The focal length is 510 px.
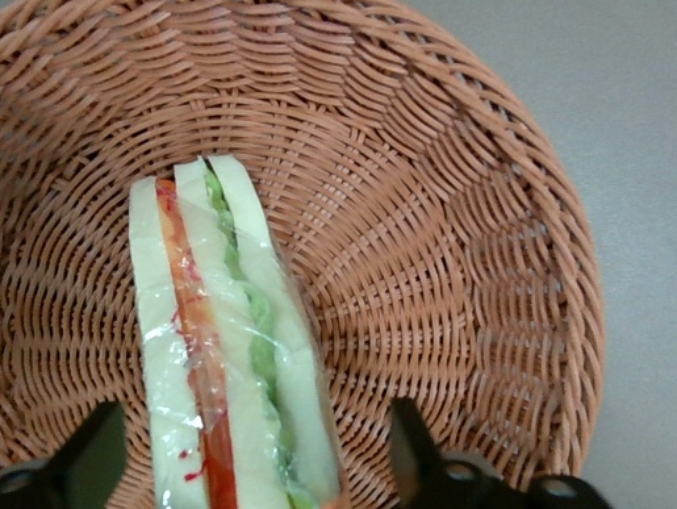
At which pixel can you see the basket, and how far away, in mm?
(463,184), 210 mm

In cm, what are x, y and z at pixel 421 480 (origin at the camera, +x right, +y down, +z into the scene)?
(1.8, 5.0, 11.4)

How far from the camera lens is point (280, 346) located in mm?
152

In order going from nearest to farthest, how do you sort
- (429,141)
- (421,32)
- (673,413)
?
(421,32), (429,141), (673,413)

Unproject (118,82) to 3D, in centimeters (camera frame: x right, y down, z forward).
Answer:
(-8.9, -7.0, 20.2)

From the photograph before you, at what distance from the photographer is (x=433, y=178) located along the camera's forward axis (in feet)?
0.717

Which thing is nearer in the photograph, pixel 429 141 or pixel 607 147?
pixel 429 141

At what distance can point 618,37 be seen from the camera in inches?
8.92

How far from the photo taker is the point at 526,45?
0.226 meters

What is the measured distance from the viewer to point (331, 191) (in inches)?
8.79

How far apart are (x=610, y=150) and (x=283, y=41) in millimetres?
155

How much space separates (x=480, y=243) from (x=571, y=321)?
0.156ft

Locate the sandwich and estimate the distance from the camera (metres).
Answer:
[228, 382], 0.144 metres

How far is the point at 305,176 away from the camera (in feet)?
0.728

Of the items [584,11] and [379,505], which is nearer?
[584,11]

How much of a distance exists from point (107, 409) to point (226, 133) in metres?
0.124

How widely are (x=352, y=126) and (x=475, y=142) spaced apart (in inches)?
2.15

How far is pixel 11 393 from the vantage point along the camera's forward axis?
0.235m

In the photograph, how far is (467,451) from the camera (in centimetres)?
23.2
